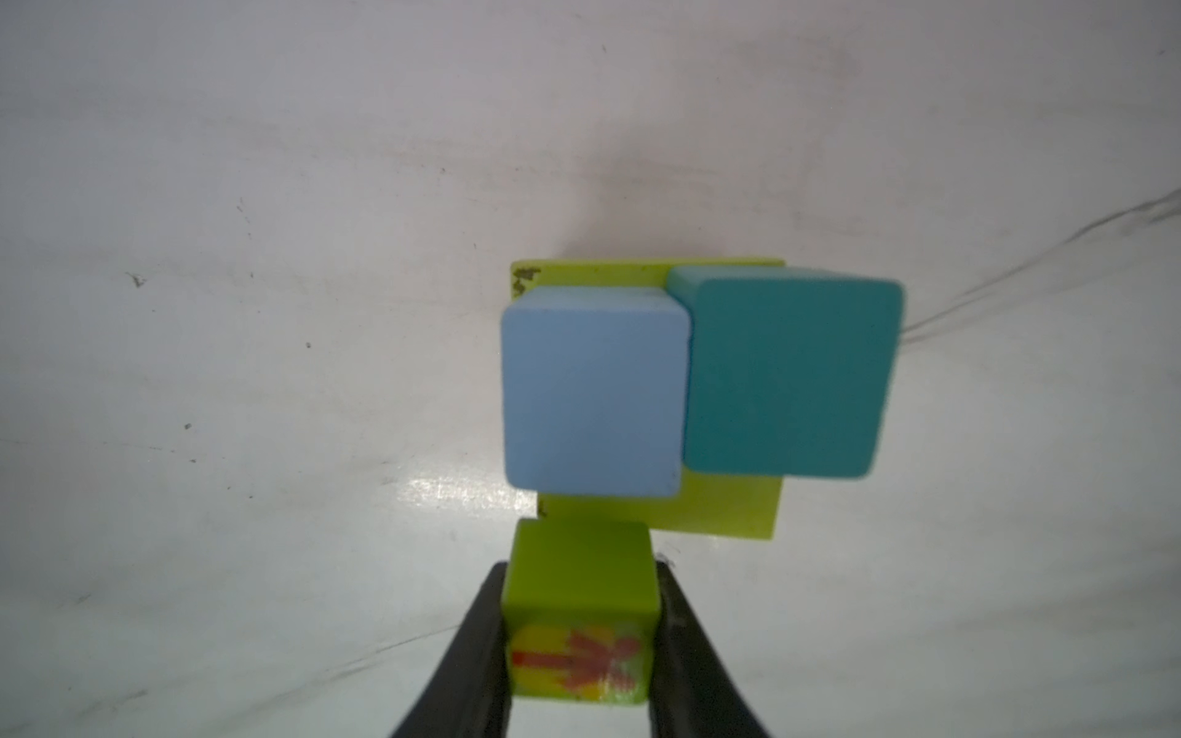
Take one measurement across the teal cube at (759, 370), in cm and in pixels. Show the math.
True size ≈ 3.0 cm
Endpoints: (689, 368), (890, 375)
Apparent size = √((890 − 689)² + (375 − 368)²) = 201 px
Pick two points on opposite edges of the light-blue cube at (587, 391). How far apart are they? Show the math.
True size ≈ 2.9 cm
Endpoints: (503, 390), (686, 393)
Apparent size = √((686 − 503)² + (393 − 390)²) = 183 px
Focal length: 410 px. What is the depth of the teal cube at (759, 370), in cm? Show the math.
Distance from the camera = focal length × true size ÷ apparent size = 410 × 3.0 ÷ 201 = 6.1 cm
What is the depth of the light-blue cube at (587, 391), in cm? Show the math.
Distance from the camera = focal length × true size ÷ apparent size = 410 × 2.9 ÷ 183 = 6.5 cm
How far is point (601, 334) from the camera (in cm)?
6.3
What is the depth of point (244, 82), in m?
0.128
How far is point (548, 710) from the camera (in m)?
0.182
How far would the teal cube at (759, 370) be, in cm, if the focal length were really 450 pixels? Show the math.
Distance from the camera = focal length × true size ÷ apparent size = 450 × 3.0 ÷ 201 = 6.7 cm
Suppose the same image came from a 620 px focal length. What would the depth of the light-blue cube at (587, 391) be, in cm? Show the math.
Distance from the camera = focal length × true size ÷ apparent size = 620 × 2.9 ÷ 183 = 9.8 cm
